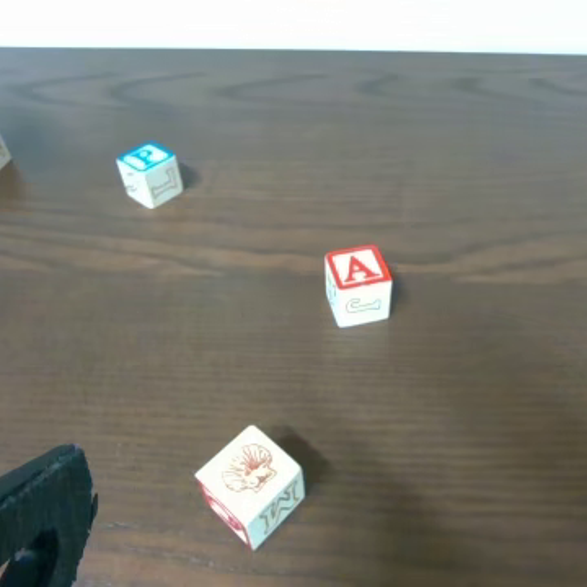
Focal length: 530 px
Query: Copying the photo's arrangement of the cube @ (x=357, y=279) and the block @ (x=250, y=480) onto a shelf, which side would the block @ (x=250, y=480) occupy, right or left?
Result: left
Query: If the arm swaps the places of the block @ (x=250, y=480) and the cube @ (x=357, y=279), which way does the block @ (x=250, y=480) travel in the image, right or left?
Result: right
